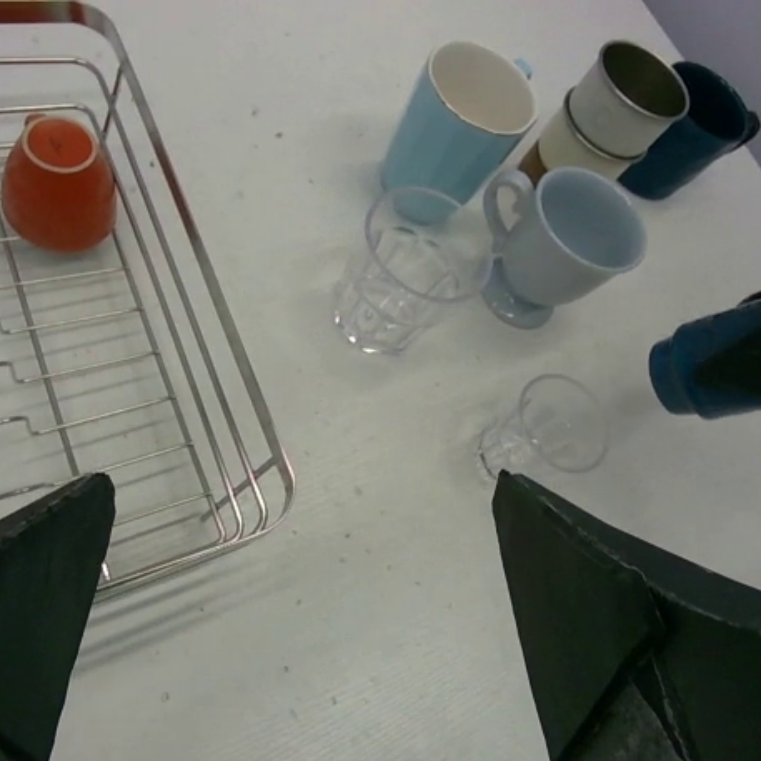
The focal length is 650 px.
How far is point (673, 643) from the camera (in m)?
0.071
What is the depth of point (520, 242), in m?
0.449
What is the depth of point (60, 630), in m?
0.119
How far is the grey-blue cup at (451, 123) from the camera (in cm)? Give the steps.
Real span ≈ 7.6 cm
Edges: (408, 105), (511, 149)
Span in pixels = √((511 − 408)² + (149 − 105)²) = 112 px
Distance = focal length × real span ÷ span in pixels = 650 × 7.6 ÷ 112 = 44.1 cm
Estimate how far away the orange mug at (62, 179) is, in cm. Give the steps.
Real span ≈ 7.1 cm
Edges: (48, 249), (74, 122)
Span in pixels = √((74 − 48)² + (249 − 122)²) = 130 px
Distance = focal length × real span ÷ span in pixels = 650 × 7.1 ÷ 130 = 35.5 cm
